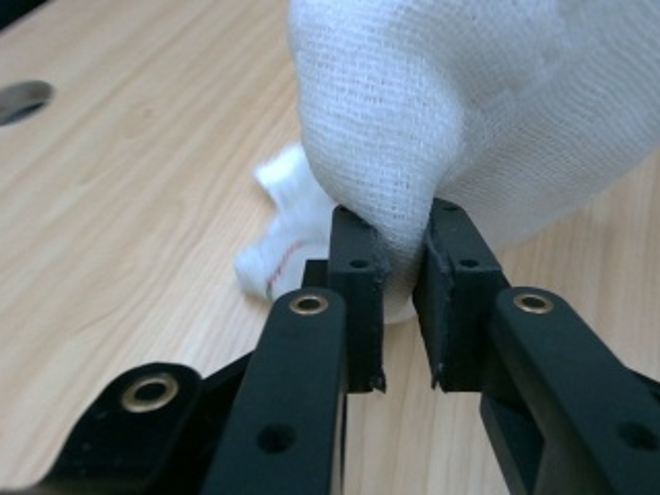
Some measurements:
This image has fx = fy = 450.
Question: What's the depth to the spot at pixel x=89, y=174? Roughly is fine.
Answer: 25 cm

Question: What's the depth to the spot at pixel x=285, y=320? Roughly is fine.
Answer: 7 cm

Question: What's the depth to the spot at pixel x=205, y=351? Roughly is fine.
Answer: 18 cm

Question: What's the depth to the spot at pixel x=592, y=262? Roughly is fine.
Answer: 18 cm

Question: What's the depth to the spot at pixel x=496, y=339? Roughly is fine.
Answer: 7 cm

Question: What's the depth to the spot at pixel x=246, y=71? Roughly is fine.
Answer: 30 cm

